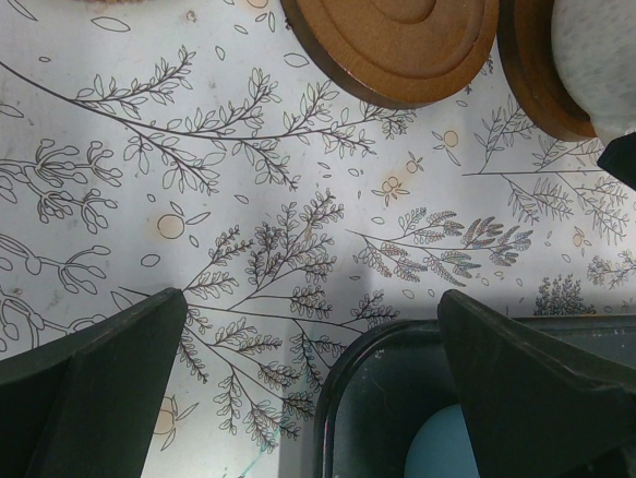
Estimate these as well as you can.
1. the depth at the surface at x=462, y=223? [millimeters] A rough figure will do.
206 mm
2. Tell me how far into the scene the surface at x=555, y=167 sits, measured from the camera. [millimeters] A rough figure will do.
234 mm
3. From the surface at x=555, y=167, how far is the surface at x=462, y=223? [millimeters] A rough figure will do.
76 mm
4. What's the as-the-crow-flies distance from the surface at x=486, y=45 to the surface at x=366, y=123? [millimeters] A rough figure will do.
72 mm
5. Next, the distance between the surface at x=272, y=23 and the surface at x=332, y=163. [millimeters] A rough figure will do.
59 mm
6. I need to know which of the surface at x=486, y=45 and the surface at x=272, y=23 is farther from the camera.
the surface at x=486, y=45
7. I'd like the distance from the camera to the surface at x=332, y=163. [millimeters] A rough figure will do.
176 mm
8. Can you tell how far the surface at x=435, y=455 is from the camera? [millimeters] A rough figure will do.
175 mm
